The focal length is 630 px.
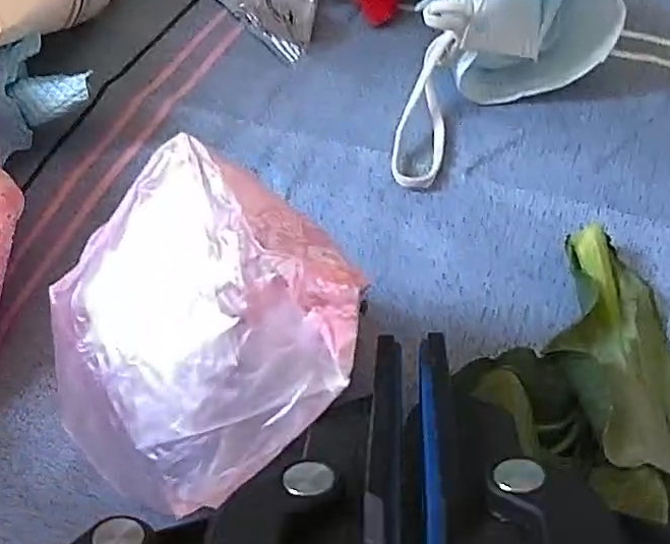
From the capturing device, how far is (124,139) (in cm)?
21.8

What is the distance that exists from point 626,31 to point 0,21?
0.801 ft

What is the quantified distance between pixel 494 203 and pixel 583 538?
5.02 inches

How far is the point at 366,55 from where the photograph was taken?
8.83 inches

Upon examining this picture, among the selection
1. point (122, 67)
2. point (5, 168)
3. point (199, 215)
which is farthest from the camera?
point (122, 67)

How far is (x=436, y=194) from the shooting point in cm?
18.5

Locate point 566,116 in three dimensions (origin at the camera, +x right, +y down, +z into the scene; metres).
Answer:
(0.077, -0.051, 0.194)

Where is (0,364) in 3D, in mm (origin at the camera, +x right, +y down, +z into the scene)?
(-105, 31, 175)

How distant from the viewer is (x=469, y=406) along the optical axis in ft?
0.33

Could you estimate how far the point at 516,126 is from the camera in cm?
19.5

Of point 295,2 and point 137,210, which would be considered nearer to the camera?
point 137,210

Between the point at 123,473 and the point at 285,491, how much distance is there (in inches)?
2.28

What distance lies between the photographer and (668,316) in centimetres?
15.1

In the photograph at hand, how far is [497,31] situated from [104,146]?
0.14 metres

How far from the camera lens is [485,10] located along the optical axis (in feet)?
0.57

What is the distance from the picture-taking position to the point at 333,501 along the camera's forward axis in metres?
0.08

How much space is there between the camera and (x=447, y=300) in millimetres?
167

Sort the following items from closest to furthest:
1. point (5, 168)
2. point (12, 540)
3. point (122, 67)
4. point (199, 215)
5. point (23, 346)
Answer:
point (199, 215) < point (12, 540) < point (23, 346) < point (5, 168) < point (122, 67)

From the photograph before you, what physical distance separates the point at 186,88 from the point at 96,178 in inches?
1.97

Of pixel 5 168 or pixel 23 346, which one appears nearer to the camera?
pixel 23 346

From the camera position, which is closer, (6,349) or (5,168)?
(6,349)

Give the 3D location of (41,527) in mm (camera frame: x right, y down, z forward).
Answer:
(-79, 69, 144)

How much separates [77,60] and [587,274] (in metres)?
0.23
